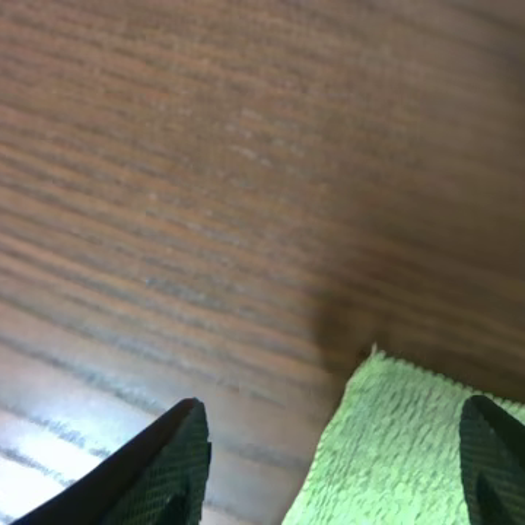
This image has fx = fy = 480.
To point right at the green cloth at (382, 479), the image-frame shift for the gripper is down.
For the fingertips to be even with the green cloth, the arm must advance 3.1 cm.
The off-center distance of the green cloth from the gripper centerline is 1.6 cm right.
